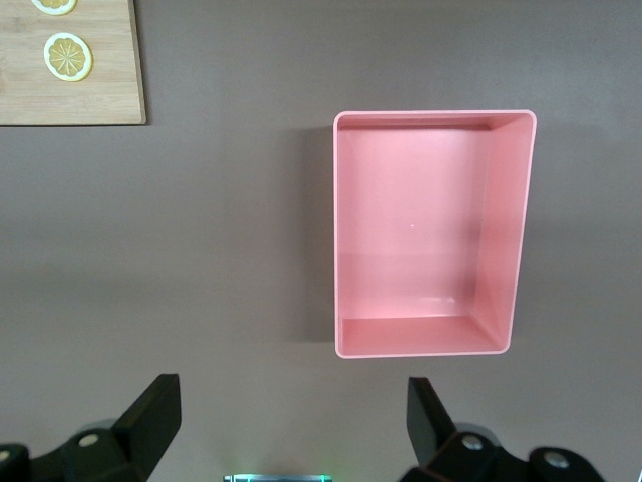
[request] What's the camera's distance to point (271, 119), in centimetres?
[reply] ~54.6cm
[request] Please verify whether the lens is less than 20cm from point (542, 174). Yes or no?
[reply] no
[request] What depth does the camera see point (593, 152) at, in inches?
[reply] ~22.3in
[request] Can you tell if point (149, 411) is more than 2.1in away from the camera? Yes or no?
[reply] yes
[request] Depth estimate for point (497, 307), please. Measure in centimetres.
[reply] ~55.6cm
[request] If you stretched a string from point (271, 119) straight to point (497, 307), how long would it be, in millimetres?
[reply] ~419mm
